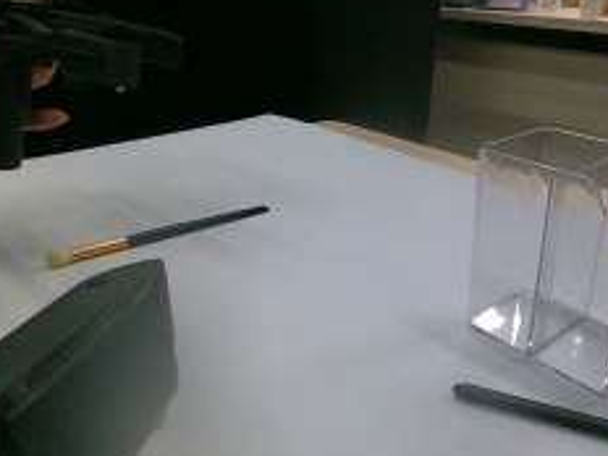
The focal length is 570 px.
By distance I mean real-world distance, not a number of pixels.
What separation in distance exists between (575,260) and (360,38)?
4.705ft

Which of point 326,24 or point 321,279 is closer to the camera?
point 321,279

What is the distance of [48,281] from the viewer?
377 mm

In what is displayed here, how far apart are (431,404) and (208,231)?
237 millimetres

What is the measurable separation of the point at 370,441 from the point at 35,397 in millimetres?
196

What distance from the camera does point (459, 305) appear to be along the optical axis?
1.055 ft

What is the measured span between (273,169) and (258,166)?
17 mm

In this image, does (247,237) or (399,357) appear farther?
(247,237)

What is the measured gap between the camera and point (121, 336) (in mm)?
71

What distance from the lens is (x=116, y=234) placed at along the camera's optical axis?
437mm

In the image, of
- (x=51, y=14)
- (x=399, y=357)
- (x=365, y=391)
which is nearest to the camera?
(x=365, y=391)

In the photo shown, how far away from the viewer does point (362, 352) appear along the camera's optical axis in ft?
0.94

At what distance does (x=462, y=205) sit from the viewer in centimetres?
45.8

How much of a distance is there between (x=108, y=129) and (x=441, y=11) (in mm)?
897

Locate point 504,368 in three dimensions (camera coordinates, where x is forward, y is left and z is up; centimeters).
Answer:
(26.5, -9.8, -6.9)

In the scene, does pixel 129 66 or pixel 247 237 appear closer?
pixel 129 66

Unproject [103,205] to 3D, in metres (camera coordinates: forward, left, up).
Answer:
(0.493, 0.158, 0.018)

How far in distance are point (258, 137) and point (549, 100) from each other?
1204 millimetres

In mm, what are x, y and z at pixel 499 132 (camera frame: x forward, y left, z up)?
(1729, -616, 302)

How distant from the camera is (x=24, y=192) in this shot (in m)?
0.53

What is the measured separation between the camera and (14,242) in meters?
0.43

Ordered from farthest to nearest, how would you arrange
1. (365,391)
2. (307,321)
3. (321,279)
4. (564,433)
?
1. (321,279)
2. (307,321)
3. (365,391)
4. (564,433)

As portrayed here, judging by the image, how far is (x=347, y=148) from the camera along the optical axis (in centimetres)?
61.5
